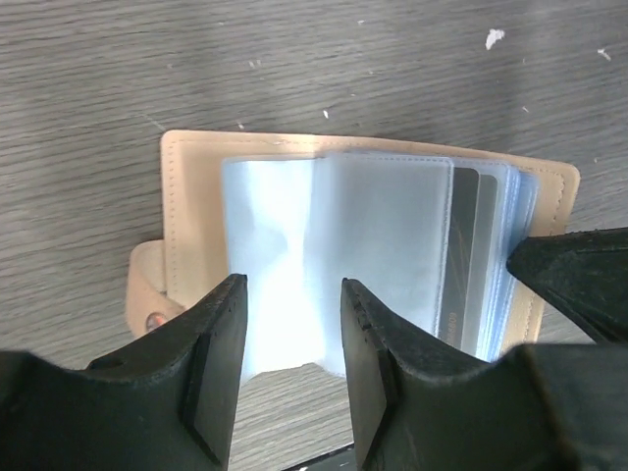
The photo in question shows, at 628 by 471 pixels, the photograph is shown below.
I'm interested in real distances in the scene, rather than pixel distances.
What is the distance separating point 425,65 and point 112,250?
0.147m

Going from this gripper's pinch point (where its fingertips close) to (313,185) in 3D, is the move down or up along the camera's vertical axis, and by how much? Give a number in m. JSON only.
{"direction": "up", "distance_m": 0.038}

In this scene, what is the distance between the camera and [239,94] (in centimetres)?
15.7

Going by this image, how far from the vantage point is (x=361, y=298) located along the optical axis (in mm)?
121

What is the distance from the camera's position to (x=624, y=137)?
227 millimetres

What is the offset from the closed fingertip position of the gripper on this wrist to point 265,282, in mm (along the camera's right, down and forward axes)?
(-12, 0, 21)

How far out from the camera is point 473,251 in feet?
0.510

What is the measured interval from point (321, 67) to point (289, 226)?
6.3 centimetres

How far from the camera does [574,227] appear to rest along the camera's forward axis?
0.771 ft

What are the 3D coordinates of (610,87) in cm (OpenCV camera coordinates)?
(14.7, -7.3, 21.5)

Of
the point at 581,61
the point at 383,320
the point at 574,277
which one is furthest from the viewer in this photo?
the point at 581,61

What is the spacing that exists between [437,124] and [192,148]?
0.105 m

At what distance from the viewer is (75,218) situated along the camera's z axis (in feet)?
0.494

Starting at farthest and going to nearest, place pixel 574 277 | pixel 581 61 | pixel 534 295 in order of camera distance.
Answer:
pixel 581 61, pixel 534 295, pixel 574 277

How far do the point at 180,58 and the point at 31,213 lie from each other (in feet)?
0.249

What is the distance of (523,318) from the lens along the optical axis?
6.34 inches

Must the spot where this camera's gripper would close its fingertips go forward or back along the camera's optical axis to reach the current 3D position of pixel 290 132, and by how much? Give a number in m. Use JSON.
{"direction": "forward", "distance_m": 0.019}

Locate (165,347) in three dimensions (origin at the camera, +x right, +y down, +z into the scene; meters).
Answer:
(-0.030, 0.023, 0.085)

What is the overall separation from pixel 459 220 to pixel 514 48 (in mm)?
93

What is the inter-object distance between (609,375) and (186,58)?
15.2 cm

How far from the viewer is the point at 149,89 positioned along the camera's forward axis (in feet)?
0.482

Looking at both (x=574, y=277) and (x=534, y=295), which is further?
(x=534, y=295)

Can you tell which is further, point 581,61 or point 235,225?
point 581,61

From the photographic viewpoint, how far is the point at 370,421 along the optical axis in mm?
89

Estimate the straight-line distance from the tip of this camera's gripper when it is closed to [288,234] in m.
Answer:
0.028

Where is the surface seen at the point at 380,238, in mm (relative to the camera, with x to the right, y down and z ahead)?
(25, 1, 165)

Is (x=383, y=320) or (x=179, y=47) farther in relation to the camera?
(x=179, y=47)
